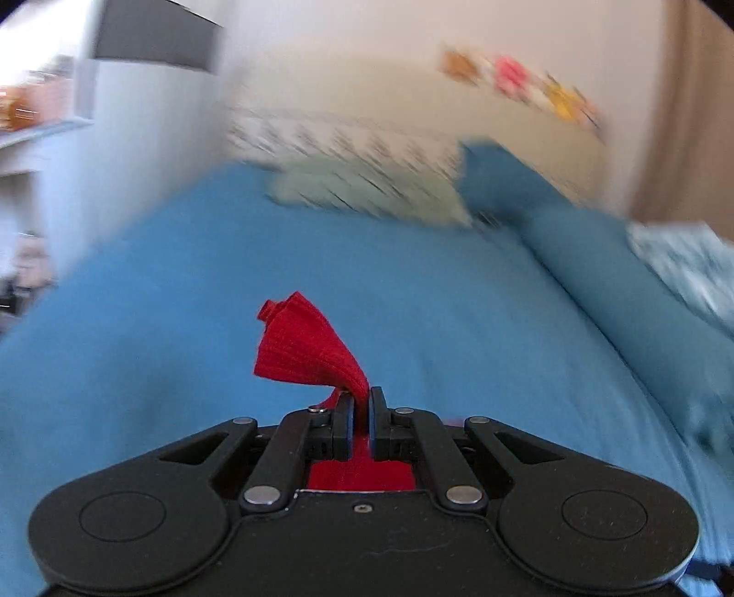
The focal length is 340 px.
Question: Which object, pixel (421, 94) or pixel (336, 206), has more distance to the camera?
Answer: pixel (421, 94)

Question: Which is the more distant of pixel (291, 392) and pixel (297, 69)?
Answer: pixel (297, 69)

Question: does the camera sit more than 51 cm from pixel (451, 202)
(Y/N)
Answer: Y

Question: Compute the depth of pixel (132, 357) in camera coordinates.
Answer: roughly 38.5 cm

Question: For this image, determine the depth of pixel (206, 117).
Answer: roughly 121.3 cm

